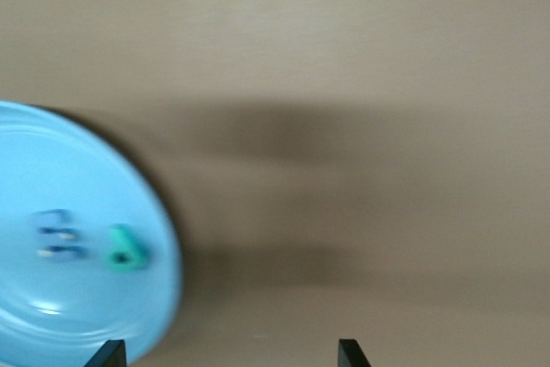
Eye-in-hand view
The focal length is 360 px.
Report the distance the blue plate at (45, 190) lies ahead of the fingertips along the gripper's heading. Report lengths in metres. No need to be exact. Digits only. -> 0.08
Say the move that gets the fingers lined up with the blue plate at (45, 190). Report lengths in metres. No need to be exact. Digits only. Count right and up as positive. -> [-0.13, +0.07]
